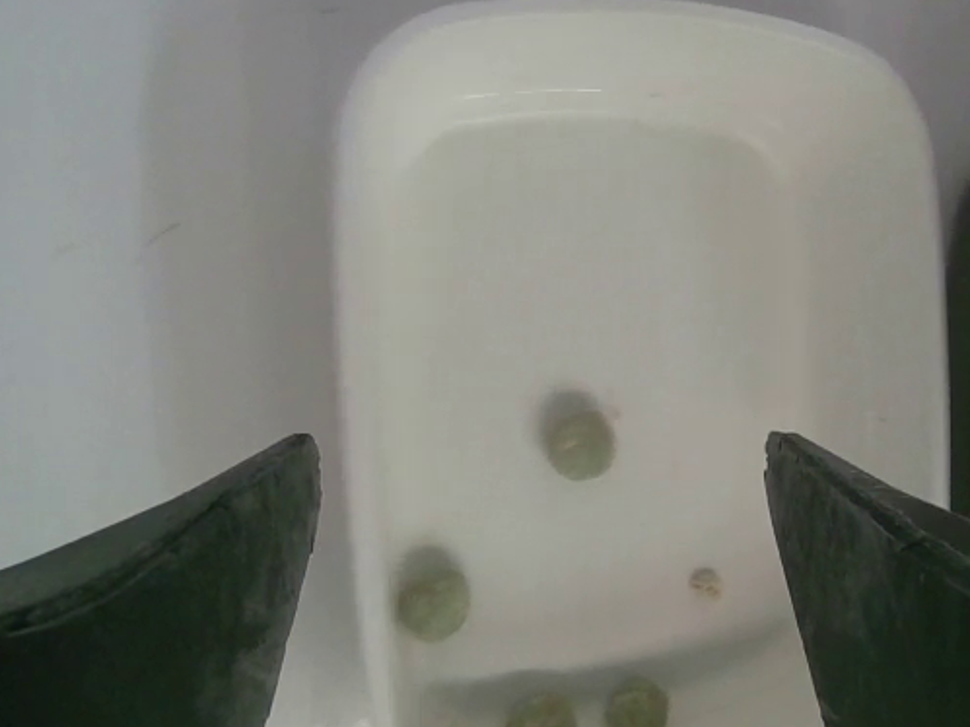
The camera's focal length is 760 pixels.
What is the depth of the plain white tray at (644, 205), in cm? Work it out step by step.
Real size ≈ 28.8 cm
Opposite edges: (342, 415), (945, 404)
Size in the image = √((945 - 342)² + (415 - 404)²) = 603 px
Depth = focal length · real size / size in the image = 760 · 28.8 / 603 = 36.3 cm
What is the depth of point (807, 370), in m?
0.43
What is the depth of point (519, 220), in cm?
37.3
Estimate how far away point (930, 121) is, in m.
0.46
